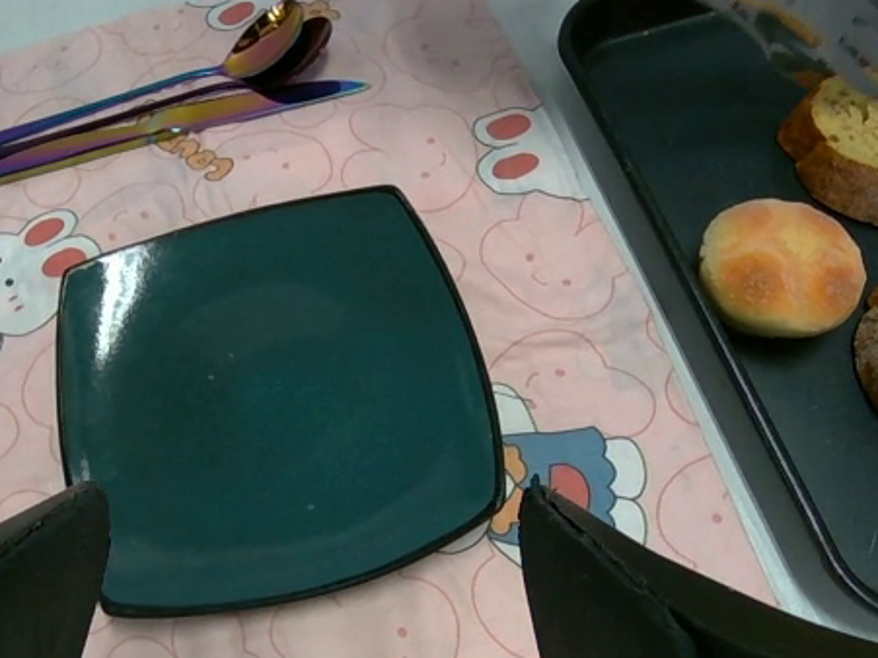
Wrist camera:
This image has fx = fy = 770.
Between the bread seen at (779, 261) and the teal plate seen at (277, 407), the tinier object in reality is the bread.
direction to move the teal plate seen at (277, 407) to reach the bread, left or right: right
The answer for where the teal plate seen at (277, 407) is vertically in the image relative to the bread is down.
